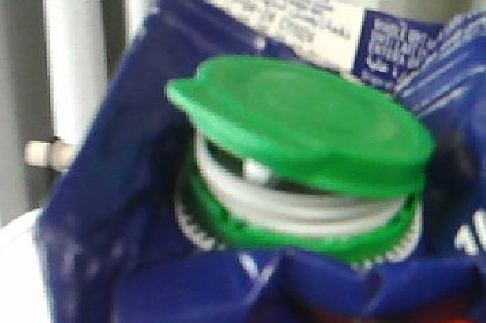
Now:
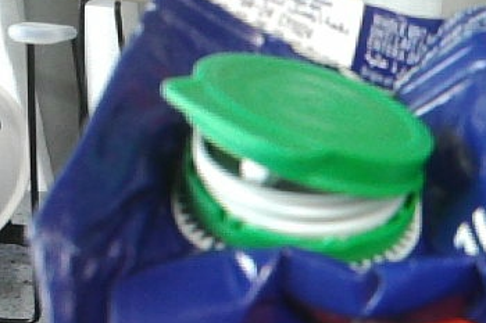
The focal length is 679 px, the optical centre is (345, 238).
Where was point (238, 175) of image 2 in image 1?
moved
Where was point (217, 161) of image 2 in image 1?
moved
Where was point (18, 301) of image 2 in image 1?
out of view
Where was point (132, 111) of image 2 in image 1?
on the gripper
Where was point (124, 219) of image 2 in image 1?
on the gripper
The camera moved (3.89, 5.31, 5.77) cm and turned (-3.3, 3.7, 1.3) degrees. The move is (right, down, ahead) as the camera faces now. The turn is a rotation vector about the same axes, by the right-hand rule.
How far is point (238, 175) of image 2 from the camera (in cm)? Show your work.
In image 1: it moved, so can't triangulate
Depth ≈ 7.2 cm
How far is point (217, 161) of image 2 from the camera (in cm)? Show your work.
In image 1: it moved, so can't triangulate
Depth ≈ 7.2 cm
